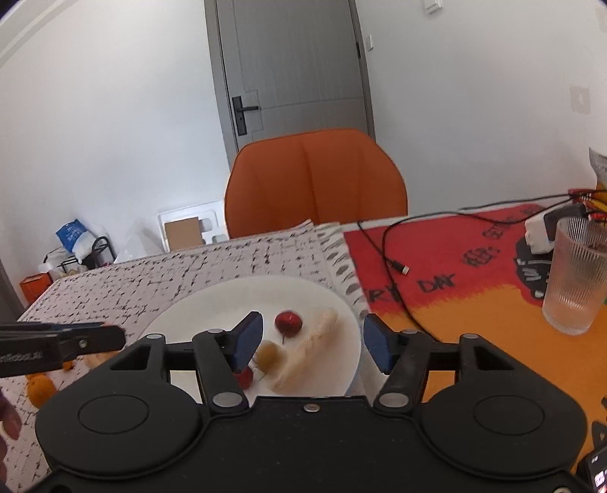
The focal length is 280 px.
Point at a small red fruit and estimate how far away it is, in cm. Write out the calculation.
Position in the image: (287, 322)
Edge pixels: (279, 313), (298, 332)
Size in the image = √((298 − 279)² + (332 − 313)²) = 27 px
Actual size ≈ 2.4 cm
Distance from the camera = focal length × actual size / size in the image = 280 × 2.4 / 27 = 24.9 cm
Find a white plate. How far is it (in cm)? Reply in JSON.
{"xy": [218, 307], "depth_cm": 28.5}
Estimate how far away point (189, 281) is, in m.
0.380
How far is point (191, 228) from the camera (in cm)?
163.5
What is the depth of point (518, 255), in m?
0.331
